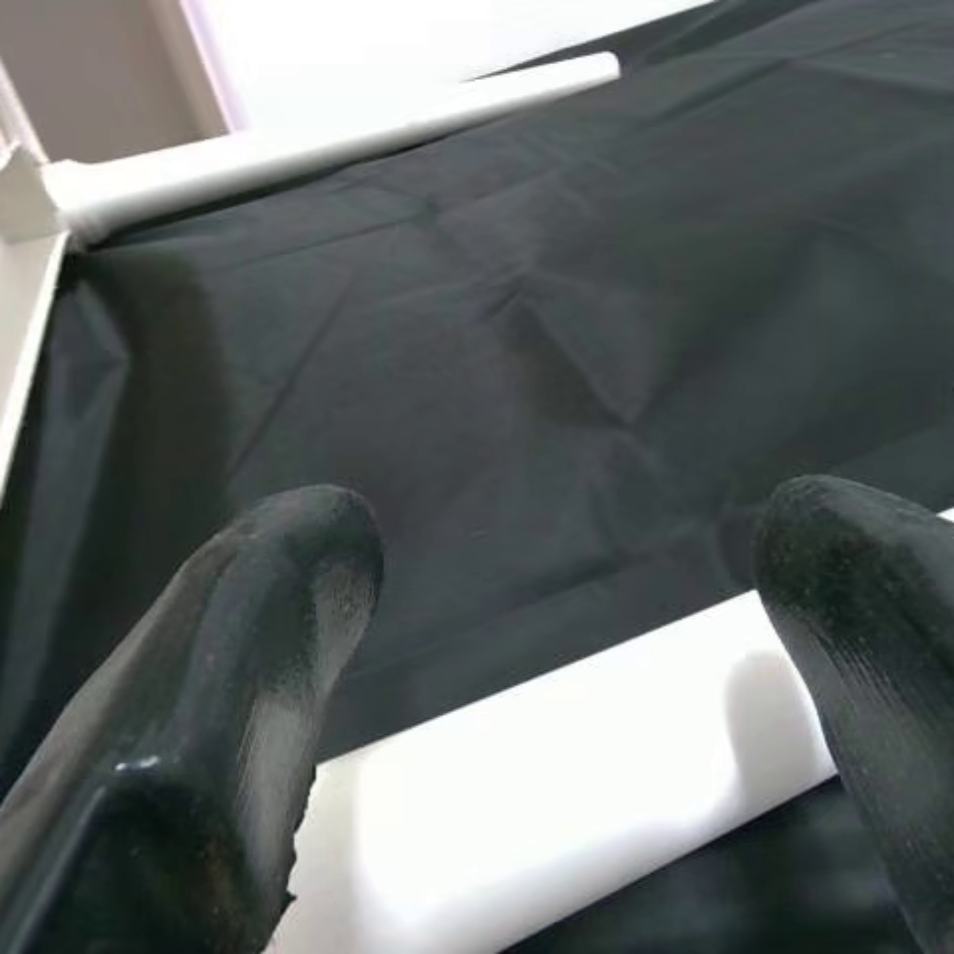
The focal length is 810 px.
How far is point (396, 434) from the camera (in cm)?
26.4
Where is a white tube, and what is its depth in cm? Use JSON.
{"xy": [100, 197], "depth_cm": 48.6}
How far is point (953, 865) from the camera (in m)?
0.07
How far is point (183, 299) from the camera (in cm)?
39.2
